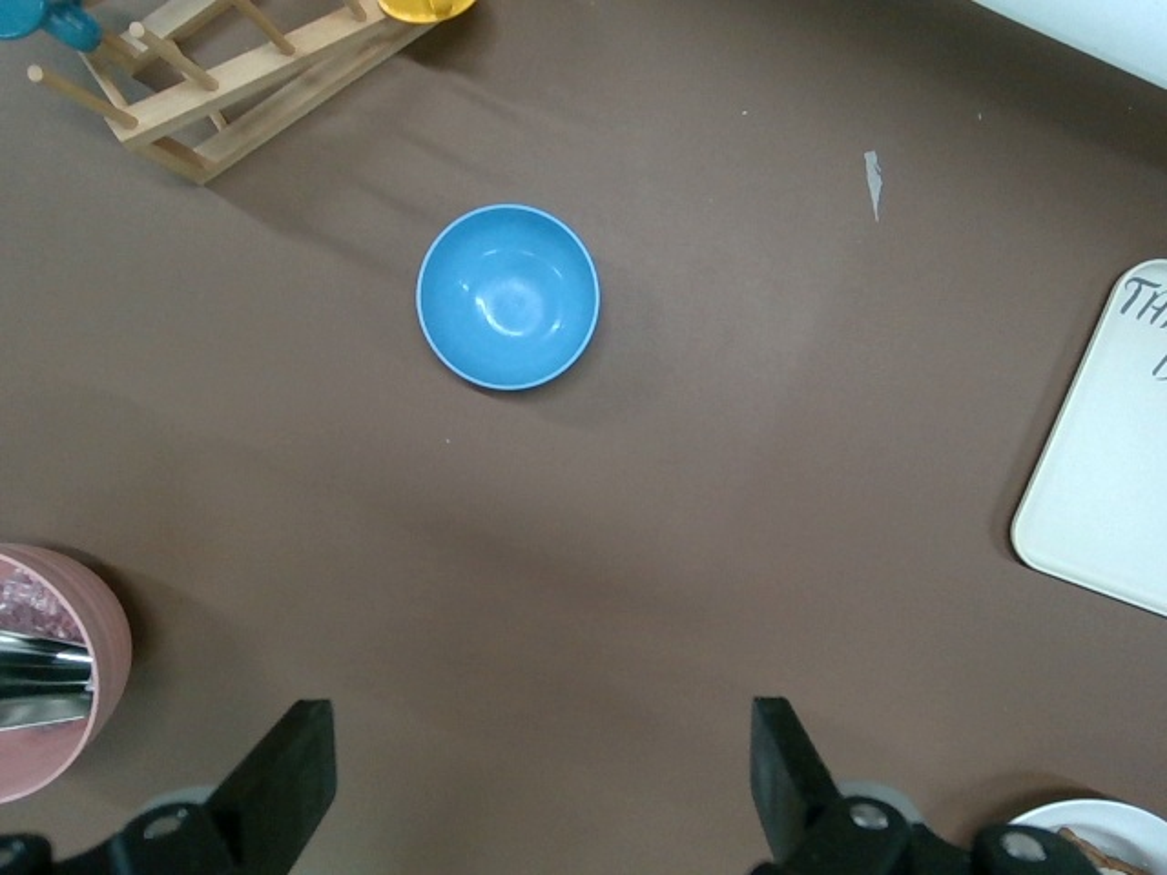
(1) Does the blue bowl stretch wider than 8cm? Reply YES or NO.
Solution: YES
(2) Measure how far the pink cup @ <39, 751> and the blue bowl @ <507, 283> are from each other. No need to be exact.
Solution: 52cm
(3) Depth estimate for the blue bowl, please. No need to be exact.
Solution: 55cm
